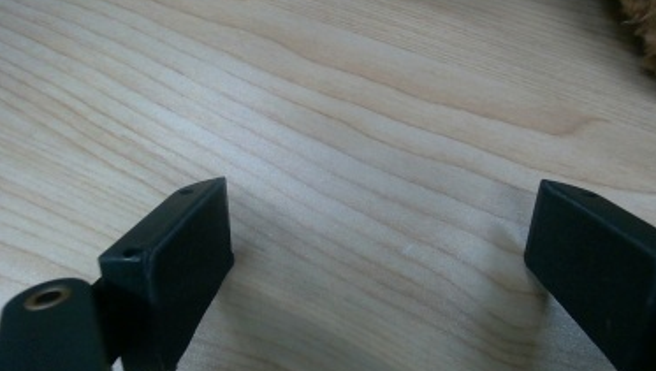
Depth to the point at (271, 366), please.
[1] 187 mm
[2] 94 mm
[2]
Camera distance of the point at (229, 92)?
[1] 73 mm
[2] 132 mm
[2]
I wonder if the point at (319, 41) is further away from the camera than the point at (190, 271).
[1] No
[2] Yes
[2]
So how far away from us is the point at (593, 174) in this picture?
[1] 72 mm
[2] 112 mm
[2]
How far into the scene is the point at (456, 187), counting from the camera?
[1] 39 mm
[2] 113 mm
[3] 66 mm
[2]
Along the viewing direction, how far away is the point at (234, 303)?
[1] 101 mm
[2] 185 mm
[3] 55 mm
[1]
